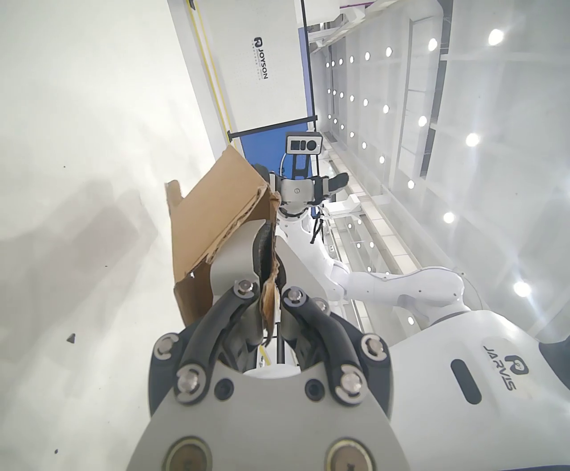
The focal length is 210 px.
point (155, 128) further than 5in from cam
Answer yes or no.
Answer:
yes
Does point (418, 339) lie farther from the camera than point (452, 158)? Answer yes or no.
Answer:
no
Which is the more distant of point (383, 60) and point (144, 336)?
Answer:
Point (383, 60) lies farther out.
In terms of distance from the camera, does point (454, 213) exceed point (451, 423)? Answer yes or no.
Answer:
yes
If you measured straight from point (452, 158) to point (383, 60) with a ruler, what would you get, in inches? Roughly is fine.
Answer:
About 126in apart.
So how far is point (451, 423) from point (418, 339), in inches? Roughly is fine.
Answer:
About 6in, straight-line.
